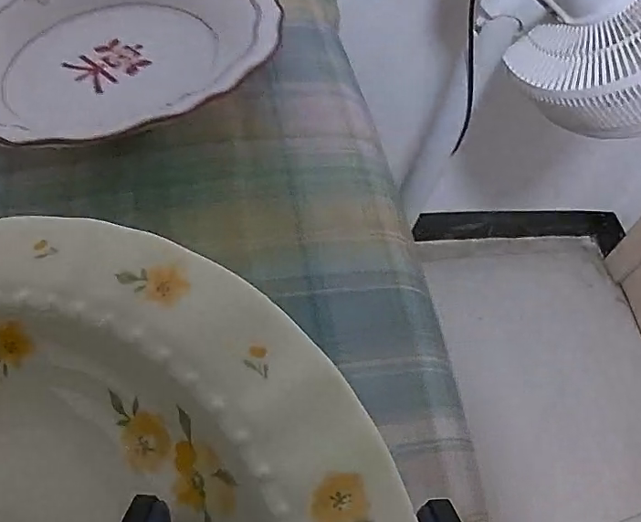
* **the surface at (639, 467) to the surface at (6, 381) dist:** 113.6 cm
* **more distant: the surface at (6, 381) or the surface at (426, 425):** the surface at (426, 425)
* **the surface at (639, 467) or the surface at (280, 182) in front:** the surface at (280, 182)
